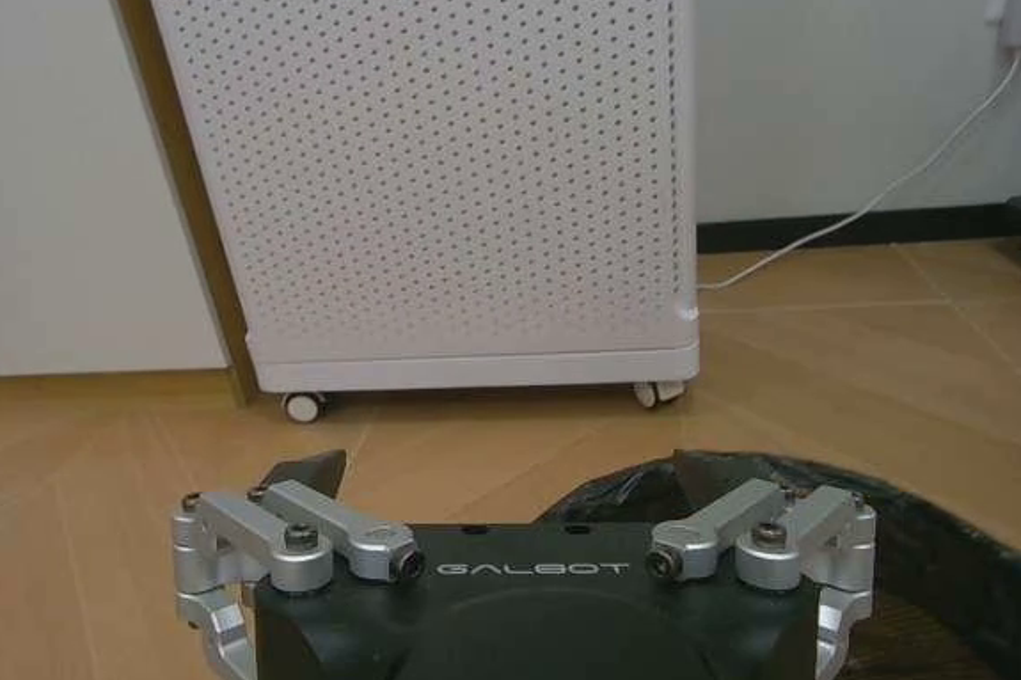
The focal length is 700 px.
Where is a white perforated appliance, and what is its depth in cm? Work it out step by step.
Pixel: (430, 61)
Edge pixels: (195, 142), (689, 133)
Size in pixels = √((689 - 195)² + (142 - 133)²) = 494 px
Actual size ≈ 53.8 cm
Distance = focal length · actual size / size in pixels = 700 · 53.8 / 494 = 76.2 cm
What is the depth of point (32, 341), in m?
0.99
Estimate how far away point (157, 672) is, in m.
0.61
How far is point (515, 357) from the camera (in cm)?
83.9
